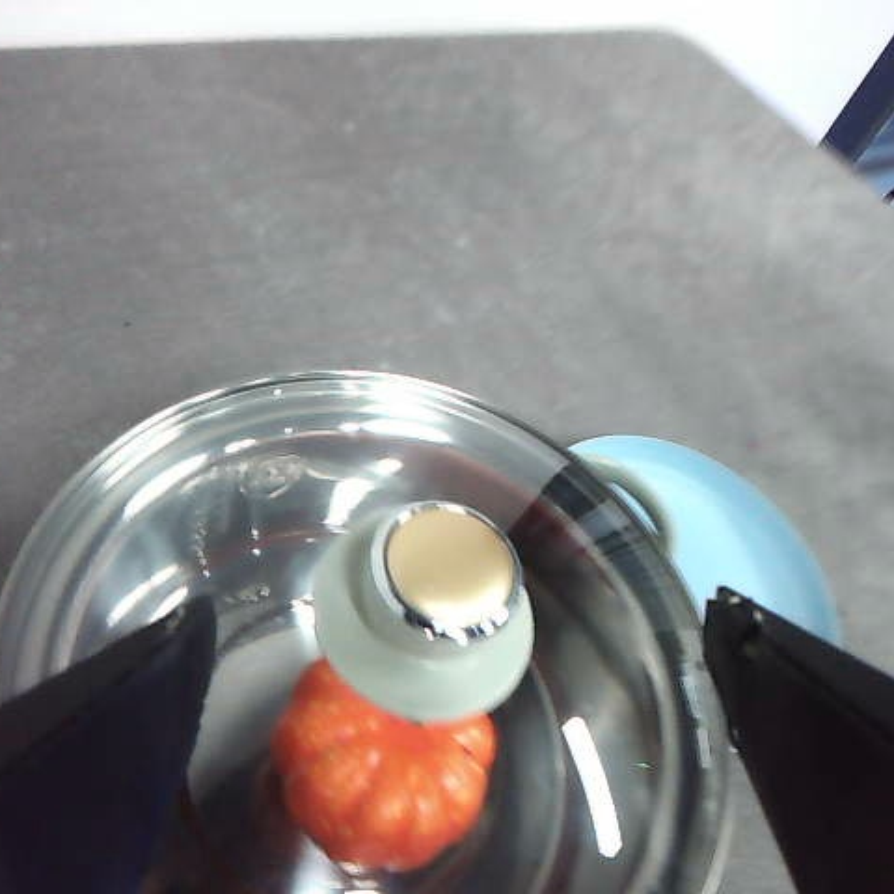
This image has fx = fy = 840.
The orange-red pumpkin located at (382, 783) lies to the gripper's left.
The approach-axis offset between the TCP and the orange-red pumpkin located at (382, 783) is 10.0 cm.
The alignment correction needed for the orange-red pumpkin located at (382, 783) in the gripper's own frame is 2.5 cm to the left and 12.3 cm down.
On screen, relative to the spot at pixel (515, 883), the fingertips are higher.
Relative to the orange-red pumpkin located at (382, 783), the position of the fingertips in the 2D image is higher.
